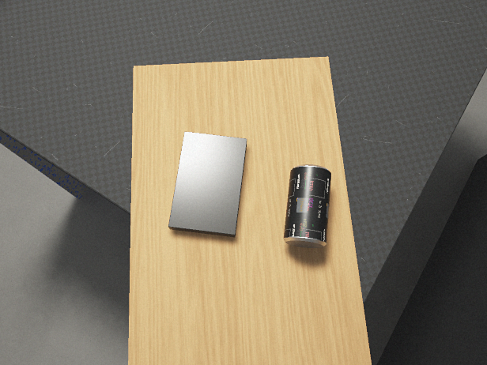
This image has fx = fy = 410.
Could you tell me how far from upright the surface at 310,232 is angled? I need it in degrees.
86 degrees.
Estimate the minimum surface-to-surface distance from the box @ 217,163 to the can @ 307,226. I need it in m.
0.076m.
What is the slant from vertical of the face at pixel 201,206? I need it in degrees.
90 degrees.
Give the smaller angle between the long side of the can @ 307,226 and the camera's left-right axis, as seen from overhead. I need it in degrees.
83 degrees.
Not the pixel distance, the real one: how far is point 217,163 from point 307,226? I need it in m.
0.183m.
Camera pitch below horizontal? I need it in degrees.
73 degrees.
